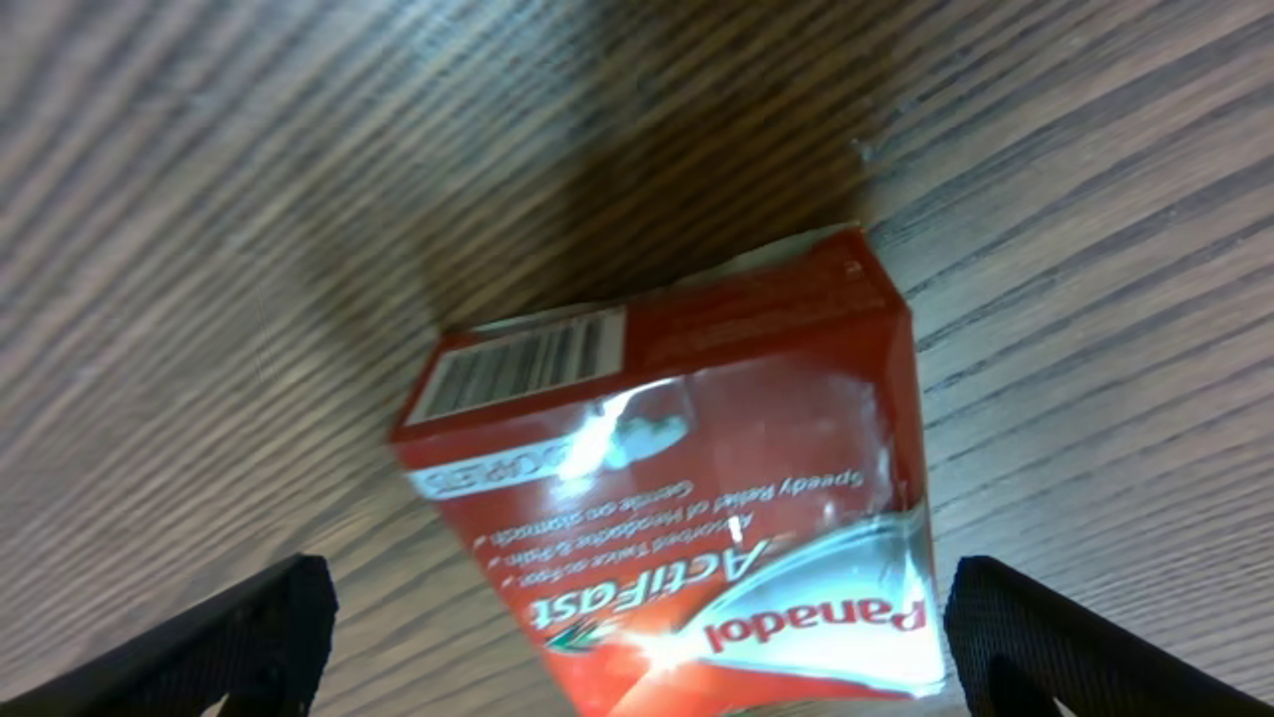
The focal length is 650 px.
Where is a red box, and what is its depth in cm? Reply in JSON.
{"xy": [661, 455], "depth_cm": 8.8}
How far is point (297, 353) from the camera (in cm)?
11.5
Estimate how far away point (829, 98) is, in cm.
8.9
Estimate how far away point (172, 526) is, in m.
0.14
